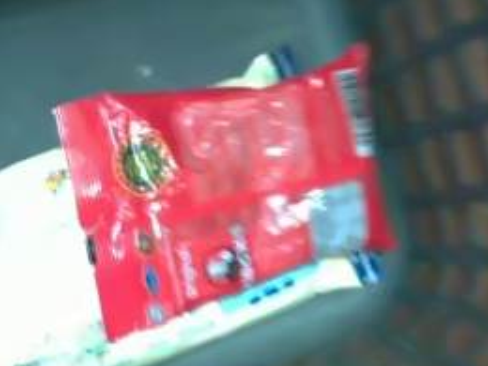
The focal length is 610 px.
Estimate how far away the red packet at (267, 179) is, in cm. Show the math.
Physical span ≈ 14.6 cm
Edges: (81, 223), (374, 155)
Apparent span = √((374 − 81)² + (223 − 155)²) = 301 px
Depth = focal length × physical span ÷ apparent span = 610 × 14.6 ÷ 301 = 29.6 cm
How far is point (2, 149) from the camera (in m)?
0.32
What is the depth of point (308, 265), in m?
0.30
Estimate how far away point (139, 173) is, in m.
0.28
